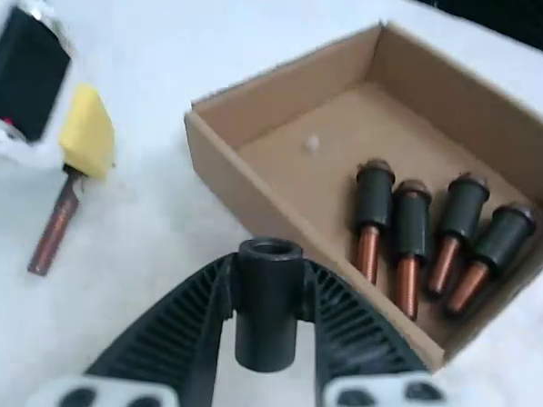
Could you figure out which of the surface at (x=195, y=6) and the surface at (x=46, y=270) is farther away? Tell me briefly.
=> The more distant is the surface at (x=195, y=6).
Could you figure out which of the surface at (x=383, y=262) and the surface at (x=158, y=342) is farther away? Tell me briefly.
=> The more distant is the surface at (x=383, y=262).
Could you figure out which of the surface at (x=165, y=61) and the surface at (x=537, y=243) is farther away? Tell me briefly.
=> The more distant is the surface at (x=165, y=61).
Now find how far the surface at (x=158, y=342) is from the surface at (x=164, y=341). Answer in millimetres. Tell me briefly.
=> Approximately 1 millimeter.
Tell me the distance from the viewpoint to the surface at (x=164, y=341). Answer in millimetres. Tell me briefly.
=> Roughly 89 millimeters from the viewpoint.
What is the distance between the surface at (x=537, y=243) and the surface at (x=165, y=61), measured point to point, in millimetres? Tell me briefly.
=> approx 269 millimeters
